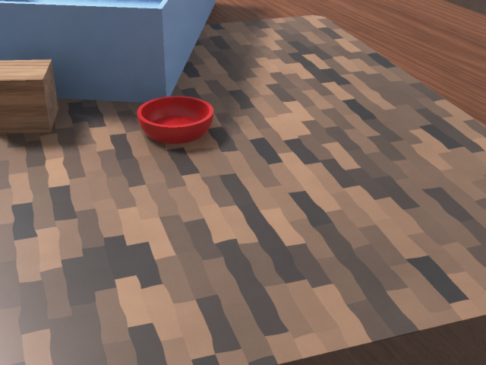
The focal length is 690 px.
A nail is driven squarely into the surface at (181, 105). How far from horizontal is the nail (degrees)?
12

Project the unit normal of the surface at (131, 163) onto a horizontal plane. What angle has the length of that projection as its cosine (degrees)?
90

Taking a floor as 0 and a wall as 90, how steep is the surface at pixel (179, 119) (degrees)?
0

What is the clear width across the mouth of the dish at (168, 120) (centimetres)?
5.1

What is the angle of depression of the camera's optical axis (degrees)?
30

